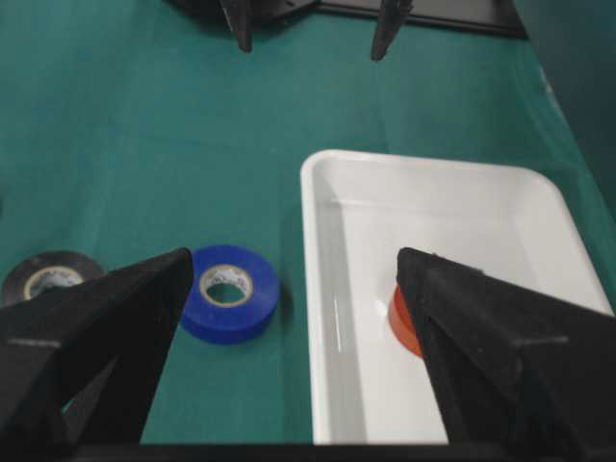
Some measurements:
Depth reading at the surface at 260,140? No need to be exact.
56 centimeters
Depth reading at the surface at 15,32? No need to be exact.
61 centimeters
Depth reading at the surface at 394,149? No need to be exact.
59 centimeters
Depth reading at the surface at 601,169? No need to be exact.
58 centimeters
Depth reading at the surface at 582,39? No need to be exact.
63 centimeters
